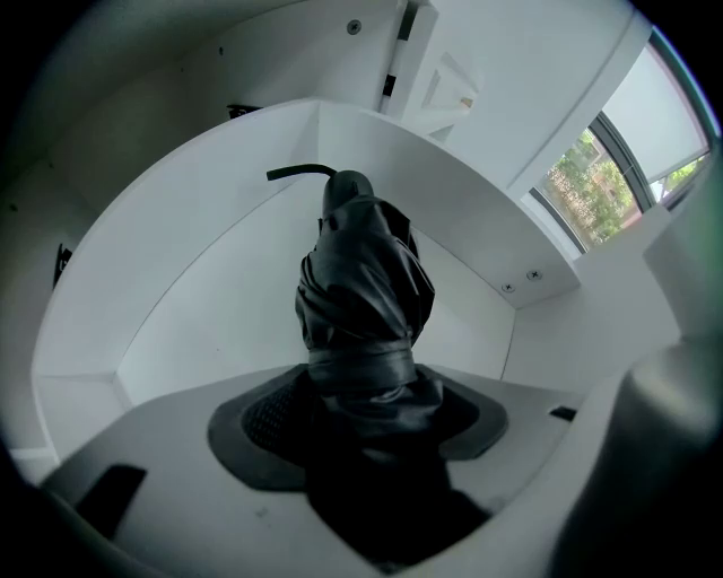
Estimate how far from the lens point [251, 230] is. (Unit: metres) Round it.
0.17m

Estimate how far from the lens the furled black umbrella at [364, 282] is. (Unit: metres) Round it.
0.09m

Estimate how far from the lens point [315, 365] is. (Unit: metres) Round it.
0.09m

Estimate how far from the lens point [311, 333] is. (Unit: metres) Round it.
0.10m

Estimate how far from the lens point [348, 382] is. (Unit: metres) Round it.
0.08m

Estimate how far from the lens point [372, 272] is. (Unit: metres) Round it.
0.09m

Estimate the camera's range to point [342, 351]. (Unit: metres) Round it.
0.09m

